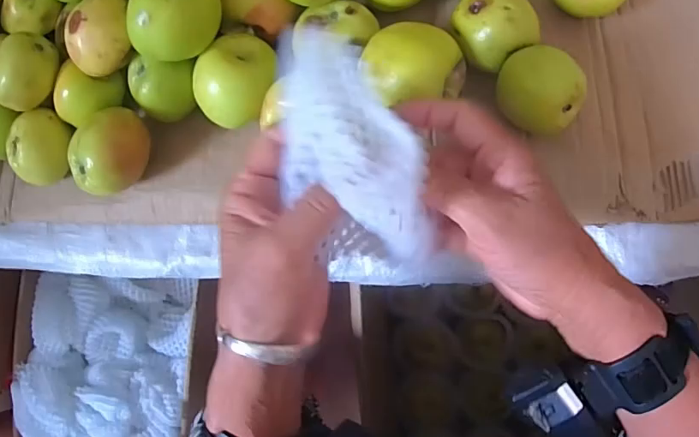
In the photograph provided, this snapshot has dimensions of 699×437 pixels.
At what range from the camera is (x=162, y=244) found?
0.392m

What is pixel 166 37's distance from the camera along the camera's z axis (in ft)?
0.997

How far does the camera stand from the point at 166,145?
0.381 m

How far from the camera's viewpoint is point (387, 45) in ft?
1.021

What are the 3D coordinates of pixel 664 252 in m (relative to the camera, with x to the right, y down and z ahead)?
(0.217, 0.028, 0.320)

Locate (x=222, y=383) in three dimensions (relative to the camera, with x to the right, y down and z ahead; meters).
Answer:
(-0.066, 0.081, 0.250)

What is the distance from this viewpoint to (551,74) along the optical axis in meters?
0.297

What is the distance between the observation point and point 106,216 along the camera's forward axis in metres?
0.394

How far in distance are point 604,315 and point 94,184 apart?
1.092ft

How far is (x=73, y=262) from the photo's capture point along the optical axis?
40.5 cm

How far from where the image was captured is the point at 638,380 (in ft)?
0.715

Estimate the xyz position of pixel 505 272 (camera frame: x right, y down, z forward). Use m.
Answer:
(0.069, 0.025, 0.228)

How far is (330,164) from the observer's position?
0.745ft
